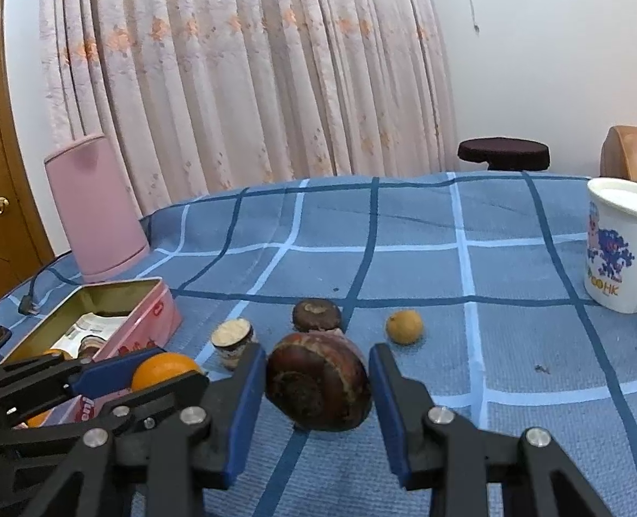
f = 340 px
Work out how far the pink upright container at (96, 207) is from the camera's viewpoint. Tell me briefly. Answer: Estimated at 0.428 meters.
The brown round fruit at (318, 389) is how far from the camera? Answer in a sentence. Answer: It's about 0.113 meters away.
Who's closer to the camera, the point at (549, 209) or the point at (399, 54)? Tell me briefly. Answer: The point at (549, 209), it seems.
ok so the point at (199, 287) and the point at (126, 226), which one is further away from the camera in this shot
Answer in a sentence. Answer: The point at (126, 226), it's more distant.
Depth to the point at (457, 73), please. Tell me briefly. Answer: About 2.089 meters.
Which is closer: the point at (165, 303), the point at (365, 475)? Answer in a sentence. Answer: The point at (365, 475) is closer to the camera.
